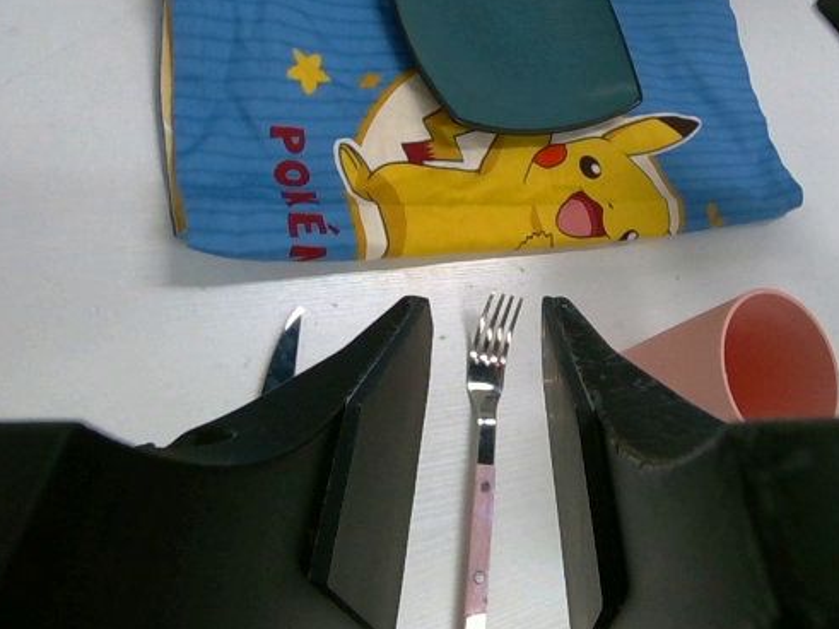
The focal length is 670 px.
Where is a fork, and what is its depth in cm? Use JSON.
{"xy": [491, 340], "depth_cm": 41.3}
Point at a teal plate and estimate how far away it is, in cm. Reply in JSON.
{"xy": [501, 2], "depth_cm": 47.8}
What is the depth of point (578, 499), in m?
0.078
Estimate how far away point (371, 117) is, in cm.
41.7
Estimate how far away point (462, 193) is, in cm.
42.3
